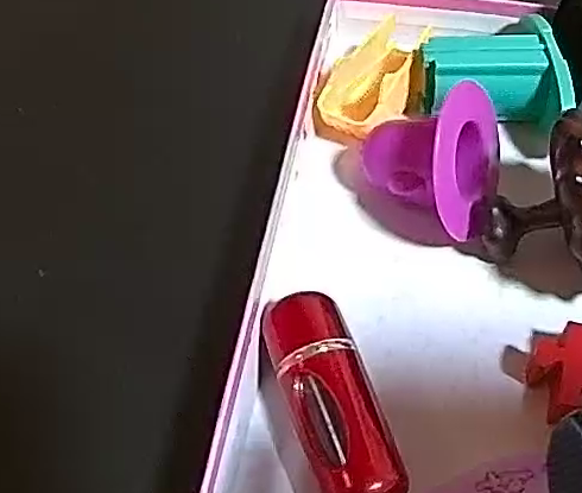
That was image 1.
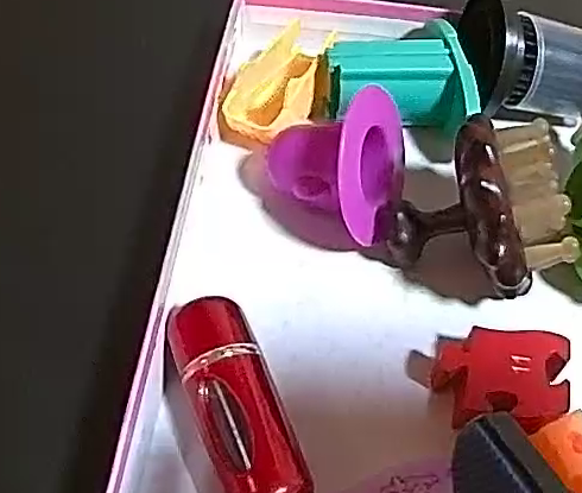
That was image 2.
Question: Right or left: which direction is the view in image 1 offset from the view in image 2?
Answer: left

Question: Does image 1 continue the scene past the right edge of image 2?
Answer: no

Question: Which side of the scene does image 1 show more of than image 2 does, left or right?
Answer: left

